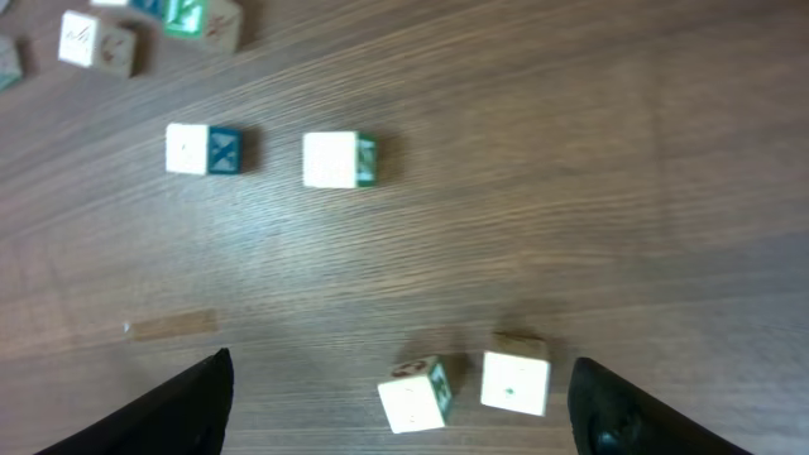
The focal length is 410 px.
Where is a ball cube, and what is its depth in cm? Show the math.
Position in the image: (341, 151)
Opposite edges: (304, 159), (376, 159)
Size in pixels = 376 - 304 = 72 px
Physical size: about 4.0 cm
Depth = focal length * physical size / size in pixels = 410 * 4.0 / 72 = 22.8 cm
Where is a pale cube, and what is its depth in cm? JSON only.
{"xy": [96, 44], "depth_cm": 26.3}
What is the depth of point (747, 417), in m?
0.201
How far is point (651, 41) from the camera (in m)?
0.200
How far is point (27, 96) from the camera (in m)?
0.323
